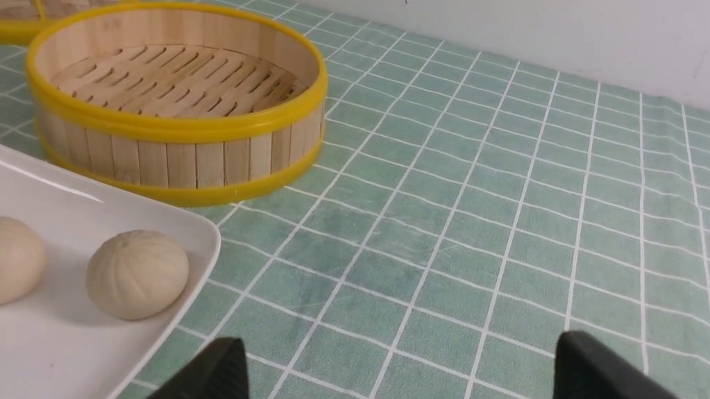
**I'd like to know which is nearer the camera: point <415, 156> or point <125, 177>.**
Point <125, 177>

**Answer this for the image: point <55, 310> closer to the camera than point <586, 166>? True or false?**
True

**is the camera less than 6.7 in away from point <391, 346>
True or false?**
False

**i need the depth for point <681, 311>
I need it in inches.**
Around 16.6 in

